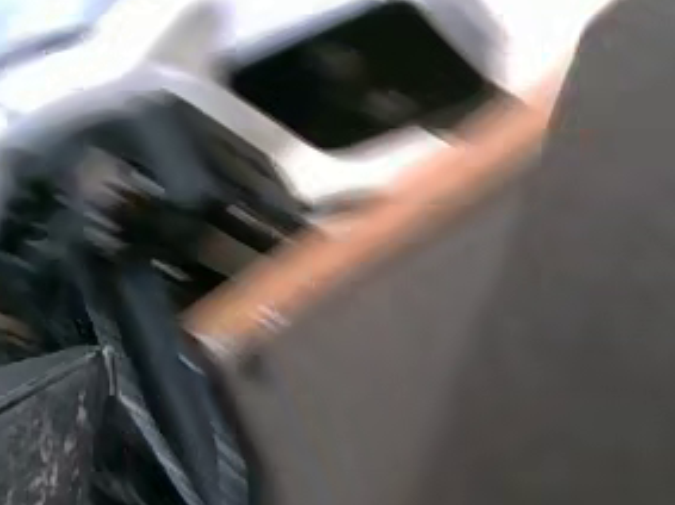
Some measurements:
**Question:** i need the depth for the surface at <115, 91>
**Answer:** 6.4 inches

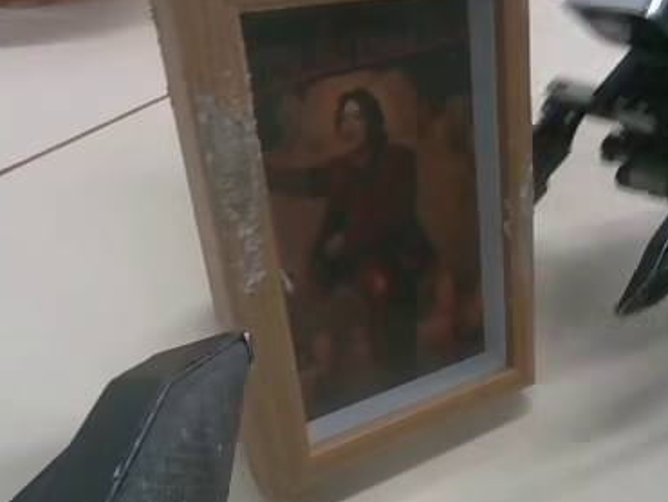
**Question:** i need the depth for the surface at <230, 284>
**Answer:** 8.0 inches

